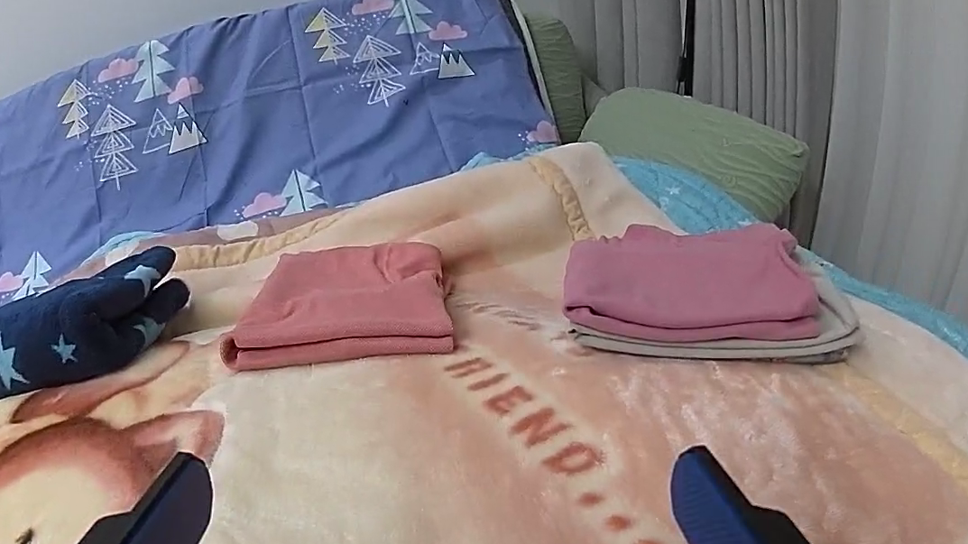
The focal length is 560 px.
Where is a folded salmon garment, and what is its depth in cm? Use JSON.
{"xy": [354, 308], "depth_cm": 48.4}
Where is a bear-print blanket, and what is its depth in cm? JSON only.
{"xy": [453, 504], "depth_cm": 29.0}
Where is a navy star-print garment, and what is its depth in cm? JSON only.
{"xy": [47, 341], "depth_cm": 41.7}
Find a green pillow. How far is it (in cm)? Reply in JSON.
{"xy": [706, 138], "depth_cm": 87.4}
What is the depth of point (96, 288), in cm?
45.5
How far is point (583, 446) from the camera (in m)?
0.31
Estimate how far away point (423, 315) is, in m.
0.46
